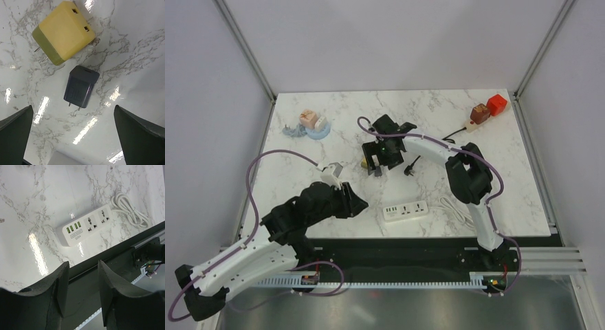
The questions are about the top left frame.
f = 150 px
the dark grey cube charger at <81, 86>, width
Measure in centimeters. It measures about 2.6cm.
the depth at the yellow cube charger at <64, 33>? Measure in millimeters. The yellow cube charger at <64, 33> sits about 126mm away.
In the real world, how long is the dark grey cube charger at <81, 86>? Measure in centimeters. 4.1cm end to end.
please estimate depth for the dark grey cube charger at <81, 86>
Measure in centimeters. I'd estimate 14.4cm.
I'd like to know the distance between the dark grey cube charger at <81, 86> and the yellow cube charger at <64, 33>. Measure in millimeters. I get 52mm.
